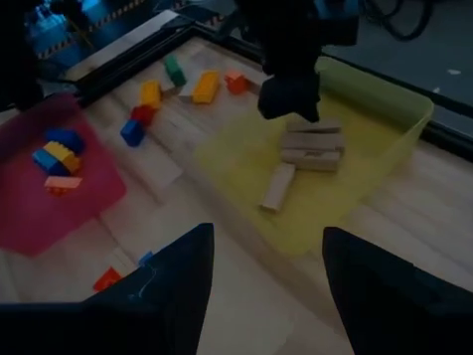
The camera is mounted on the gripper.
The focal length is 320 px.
Which way must you shift to be aligned with the yellow tray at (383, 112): left or right? right
Tell me how much farther the gripper must advance to line up with the yellow tray. Answer in m. Digits only. 0.360
